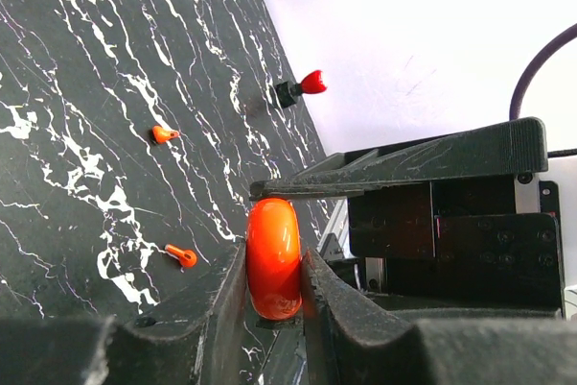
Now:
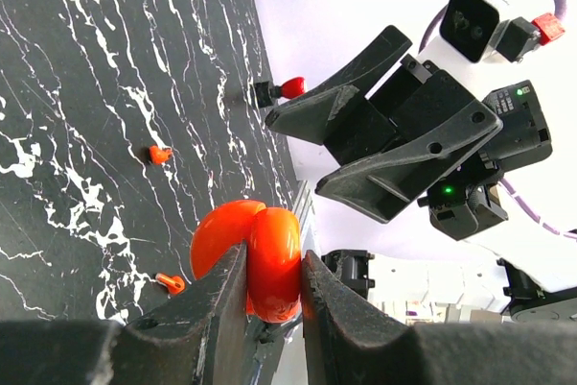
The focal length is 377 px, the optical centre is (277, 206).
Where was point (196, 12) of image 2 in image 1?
[201, 18]
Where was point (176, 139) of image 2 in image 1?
[184, 125]
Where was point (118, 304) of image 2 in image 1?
[122, 267]
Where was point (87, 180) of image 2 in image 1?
[86, 149]
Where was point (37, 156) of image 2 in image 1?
[34, 123]
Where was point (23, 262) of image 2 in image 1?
[18, 211]
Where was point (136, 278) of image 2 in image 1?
[142, 246]
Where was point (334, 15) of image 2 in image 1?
[348, 10]
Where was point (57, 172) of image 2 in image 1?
[54, 138]
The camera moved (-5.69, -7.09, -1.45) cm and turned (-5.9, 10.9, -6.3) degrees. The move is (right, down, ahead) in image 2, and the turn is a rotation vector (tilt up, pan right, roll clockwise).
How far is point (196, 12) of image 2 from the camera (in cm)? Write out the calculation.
In image 1: (201, 18)
Lens distortion: small
Without the rotation = (201, 18) rotated by (5.9, -10.9, 6.3) degrees = (142, -58)
Shift in y = -58 - 12 = -70 px
Pixels from centre = -58 - 206 = -264 px
Depth = (focal length * move down - pixels from centre * move ahead) / shift = (377 * (-7.09) - (-264) * (-1.45)) / (-70) = (-2672.93 - 382.8) / (-70) = -3055.73 / (-70) = 43.7 cm
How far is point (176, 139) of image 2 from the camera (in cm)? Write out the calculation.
In image 1: (184, 125)
Lens distortion: small
Without the rotation = (184, 125) rotated by (5.9, -10.9, 6.3) degrees = (112, 61)
Shift in y = 61 - 139 = -78 px
Pixels from centre = 61 - 206 = -145 px
Depth = (focal length * move down - pixels from centre * move ahead) / shift = (377 * (-7.09) - (-145) * (-1.45)) / (-78) = (-2672.93 - 210.25) / (-78) = -2883.18 / (-78) = 37.0 cm
